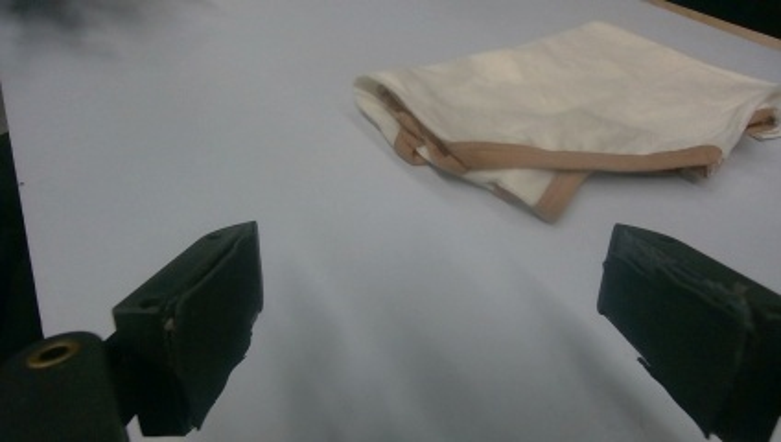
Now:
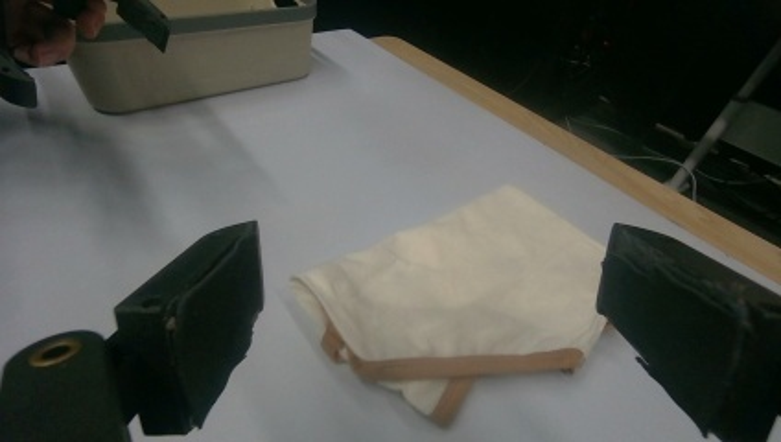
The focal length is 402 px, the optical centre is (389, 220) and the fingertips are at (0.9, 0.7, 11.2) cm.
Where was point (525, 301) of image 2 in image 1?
[635, 113]
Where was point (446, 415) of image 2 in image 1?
[554, 208]
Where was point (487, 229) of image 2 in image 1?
[575, 55]
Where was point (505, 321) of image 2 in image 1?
[614, 126]
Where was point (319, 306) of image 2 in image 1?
[390, 104]
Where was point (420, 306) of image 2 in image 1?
[509, 110]
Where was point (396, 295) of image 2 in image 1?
[479, 101]
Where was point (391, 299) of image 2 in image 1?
[473, 104]
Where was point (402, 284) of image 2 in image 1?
[484, 94]
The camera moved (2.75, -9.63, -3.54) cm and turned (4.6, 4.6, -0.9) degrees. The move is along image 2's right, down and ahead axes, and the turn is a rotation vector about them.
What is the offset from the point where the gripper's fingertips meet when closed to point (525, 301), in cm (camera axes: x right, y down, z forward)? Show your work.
Same point in image 1: (635, 113)
Lens distortion: small
With the camera's turn undone = (635, 113) rotated by (-4.6, -4.6, 0.9) degrees = (590, 154)
Disparity in y = 154 - 301 = -147 px
Pixels from centre = 154 - 220 = -66 px
Depth = (focal length * move down - pixels from centre * move ahead) / disparity = (402 * (-9.63) - (-66) * (-3.54)) / (-147) = (-3871.26 - 233.64) / (-147) = -4104.9 / (-147) = 27.9 cm
Right of the camera = (x - centre x) * depth / focal length = (525 - 389) * 27.9 / 402 = 9.4 cm
Down from the camera = (y - centre y) * depth / focal length = (301 - 220) * 27.9 / 402 = 5.6 cm
Offset = (right, down, depth) - fingertips = (9.4, 5.6, 27.9) - (0.9, 0.7, 11.2) = (8.5, 4.9, 16.7) cm
Would closing now pinch that exact spot? no
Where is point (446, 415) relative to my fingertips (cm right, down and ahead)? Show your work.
Same point in image 1: (554, 208)
Lens distortion: small
With the camera's turn undone = (554, 208) rotated by (-4.6, -4.6, 0.9) degrees = (517, 242)
Disparity in y = 242 - 415 = -173 px
Pixels from centre = 242 - 220 = 22 px
Depth = (focal length * move down - pixels from centre * move ahead) / disparity = (402 * (-9.63) - 22 * (-3.54)) / (-173) = (-3871.26 - (-77.88)) / (-173) = -3793.38 / (-173) = 21.9 cm
Right of the camera = (x - centre x) * depth / focal length = (446 - 389) * 21.9 / 402 = 3.1 cm
Down from the camera = (y - centre y) * depth / focal length = (415 - 220) * 21.9 / 402 = 10.6 cm
Offset = (right, down, depth) - fingertips = (3.1, 10.6, 21.9) - (0.9, 0.7, 11.2) = (2.2, 9.9, 10.7) cm
Would closing now pinch that exact spot? no
